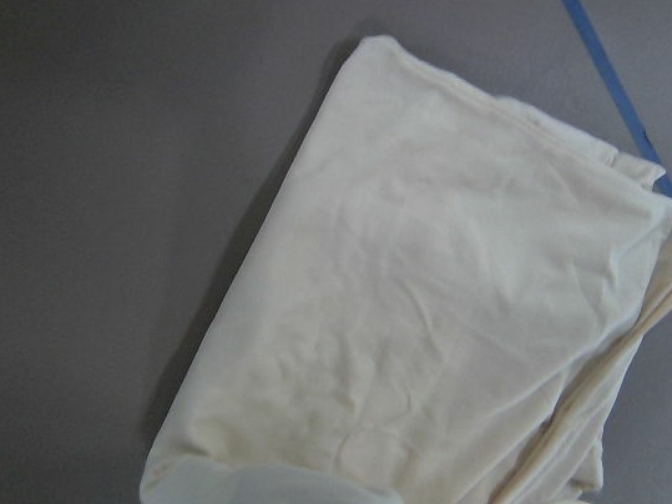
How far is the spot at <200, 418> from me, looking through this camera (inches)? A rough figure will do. It's about 11 inches away.
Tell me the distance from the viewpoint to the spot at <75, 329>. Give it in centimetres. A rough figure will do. 26 centimetres.
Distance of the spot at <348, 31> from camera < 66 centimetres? yes
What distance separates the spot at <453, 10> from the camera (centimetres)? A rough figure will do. Depth: 29 centimetres.
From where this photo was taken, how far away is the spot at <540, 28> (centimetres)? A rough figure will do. About 31 centimetres.
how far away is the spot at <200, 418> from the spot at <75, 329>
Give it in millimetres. roughly 72 millimetres
